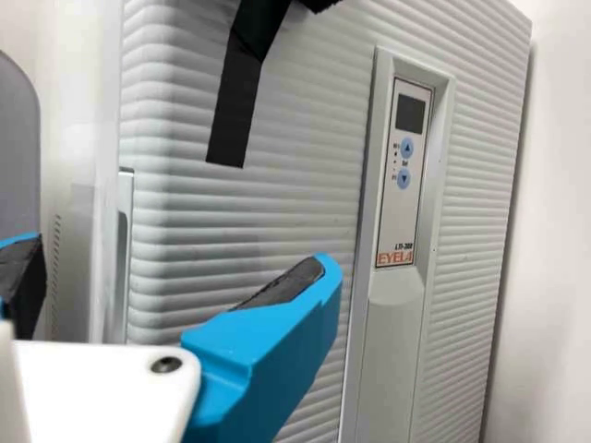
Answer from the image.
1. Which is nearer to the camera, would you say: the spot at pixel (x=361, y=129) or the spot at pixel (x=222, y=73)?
The spot at pixel (x=222, y=73) is closer to the camera.
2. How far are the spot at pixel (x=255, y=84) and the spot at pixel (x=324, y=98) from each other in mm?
Estimated: 38 millimeters.
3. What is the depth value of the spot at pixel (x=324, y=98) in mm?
Around 198 millimeters.
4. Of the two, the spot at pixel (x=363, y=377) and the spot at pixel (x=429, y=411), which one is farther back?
My answer is the spot at pixel (x=429, y=411).
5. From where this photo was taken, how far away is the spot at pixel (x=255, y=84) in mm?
176 millimeters from the camera.
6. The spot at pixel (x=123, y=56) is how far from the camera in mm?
The camera is 168 millimeters from the spot at pixel (x=123, y=56).
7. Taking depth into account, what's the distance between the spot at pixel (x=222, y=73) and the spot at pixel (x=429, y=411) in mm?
I'd say 248 millimeters.
